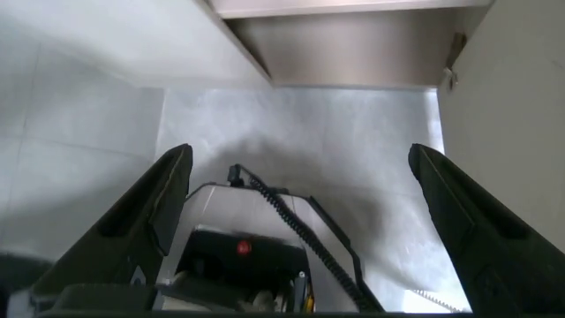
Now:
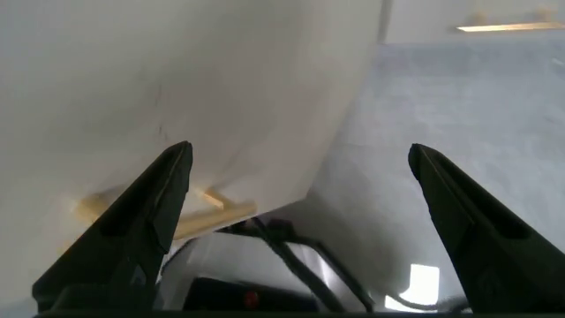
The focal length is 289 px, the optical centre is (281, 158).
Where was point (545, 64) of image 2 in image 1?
out of view
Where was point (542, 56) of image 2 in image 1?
out of view
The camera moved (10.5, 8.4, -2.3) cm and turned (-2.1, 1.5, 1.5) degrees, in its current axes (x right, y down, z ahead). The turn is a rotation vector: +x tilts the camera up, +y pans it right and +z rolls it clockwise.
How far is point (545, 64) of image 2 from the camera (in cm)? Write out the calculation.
Match in image 1: out of view, so can't triangulate
Depth by eye ~ 65.2 cm
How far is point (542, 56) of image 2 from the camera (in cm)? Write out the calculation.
Match in image 1: out of view, so can't triangulate
Depth by eye ~ 65.3 cm
